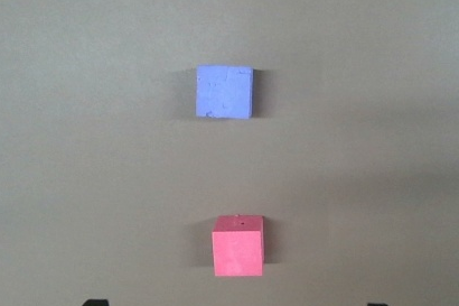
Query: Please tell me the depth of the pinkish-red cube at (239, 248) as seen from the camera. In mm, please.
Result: It's roughly 533 mm from the lens.
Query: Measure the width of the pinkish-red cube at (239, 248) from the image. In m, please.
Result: It's about 0.064 m across.
